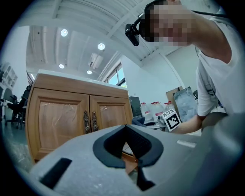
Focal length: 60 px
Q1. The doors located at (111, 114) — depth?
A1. Depth: 0.306m.

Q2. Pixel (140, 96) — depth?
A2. Depth: 2.673m.

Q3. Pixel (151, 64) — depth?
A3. Depth: 2.279m.

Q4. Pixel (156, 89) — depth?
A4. Depth: 2.124m.

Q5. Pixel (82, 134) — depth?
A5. Depth: 0.184m.

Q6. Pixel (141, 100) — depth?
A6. Depth: 2.596m.

